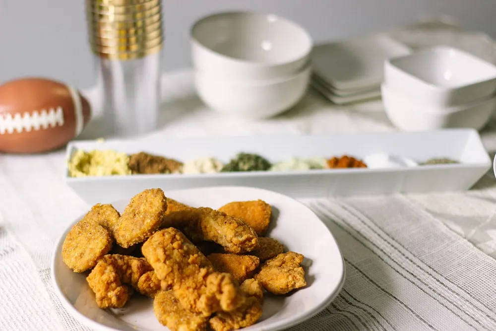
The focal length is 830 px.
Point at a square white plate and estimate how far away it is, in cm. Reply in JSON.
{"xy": [355, 60], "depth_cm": 105.2}
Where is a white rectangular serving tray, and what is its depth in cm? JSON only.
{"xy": [300, 179], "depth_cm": 80.3}
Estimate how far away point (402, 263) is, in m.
0.751
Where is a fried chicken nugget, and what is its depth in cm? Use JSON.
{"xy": [191, 273], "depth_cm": 65.2}
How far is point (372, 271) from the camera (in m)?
0.742
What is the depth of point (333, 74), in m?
1.018
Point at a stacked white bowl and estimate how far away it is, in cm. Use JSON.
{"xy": [250, 63], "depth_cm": 90.2}
